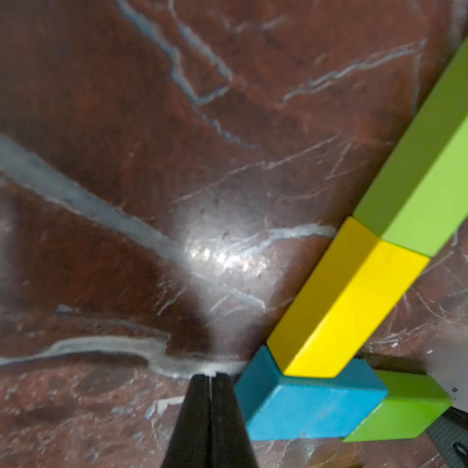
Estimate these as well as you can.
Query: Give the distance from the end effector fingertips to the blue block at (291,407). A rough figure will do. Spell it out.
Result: three centimetres
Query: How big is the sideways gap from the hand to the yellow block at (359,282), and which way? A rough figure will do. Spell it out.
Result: four centimetres to the right
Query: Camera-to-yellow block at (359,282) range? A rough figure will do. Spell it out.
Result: eight centimetres
